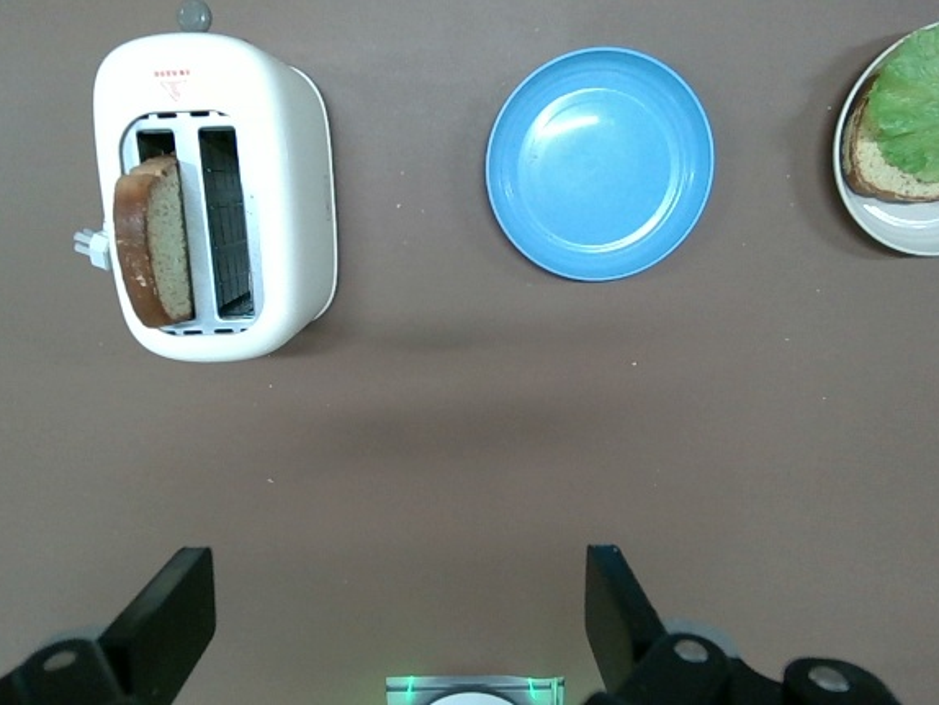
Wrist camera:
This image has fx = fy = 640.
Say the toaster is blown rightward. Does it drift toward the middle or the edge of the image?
the middle
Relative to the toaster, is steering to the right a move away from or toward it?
away from
